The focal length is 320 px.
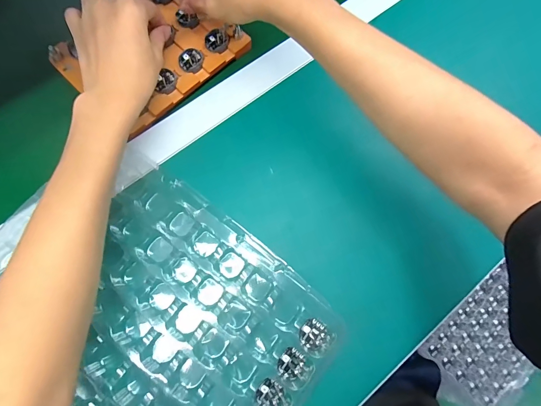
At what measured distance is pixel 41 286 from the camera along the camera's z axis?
19.5cm

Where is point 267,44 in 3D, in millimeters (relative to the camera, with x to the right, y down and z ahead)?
(-5, -193, 384)

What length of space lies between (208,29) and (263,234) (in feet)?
0.843

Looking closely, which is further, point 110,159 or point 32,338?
point 110,159

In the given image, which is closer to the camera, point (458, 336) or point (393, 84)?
point (393, 84)

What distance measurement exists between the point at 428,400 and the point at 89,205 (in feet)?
1.502

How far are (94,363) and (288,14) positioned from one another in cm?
34.9

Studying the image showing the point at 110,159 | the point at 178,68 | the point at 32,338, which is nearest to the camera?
the point at 32,338

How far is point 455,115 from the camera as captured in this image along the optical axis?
234mm

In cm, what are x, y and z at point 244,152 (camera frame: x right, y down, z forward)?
(-3.2, -5.9, 36.9)

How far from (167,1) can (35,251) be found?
1.096 ft

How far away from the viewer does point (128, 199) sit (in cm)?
30.1

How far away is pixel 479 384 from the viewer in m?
0.609

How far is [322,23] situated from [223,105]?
0.145m

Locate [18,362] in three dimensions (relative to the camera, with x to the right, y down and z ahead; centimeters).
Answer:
(-14.4, 9.1, 17.2)

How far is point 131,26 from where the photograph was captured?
271mm

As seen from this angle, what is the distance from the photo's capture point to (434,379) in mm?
429

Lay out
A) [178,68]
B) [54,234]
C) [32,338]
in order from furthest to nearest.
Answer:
[178,68] → [54,234] → [32,338]

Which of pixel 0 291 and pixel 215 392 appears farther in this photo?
pixel 215 392

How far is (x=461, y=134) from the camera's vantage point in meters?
0.235

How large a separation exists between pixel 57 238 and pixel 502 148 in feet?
1.020

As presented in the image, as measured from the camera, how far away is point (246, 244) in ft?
1.017

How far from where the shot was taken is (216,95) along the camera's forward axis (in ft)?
1.205
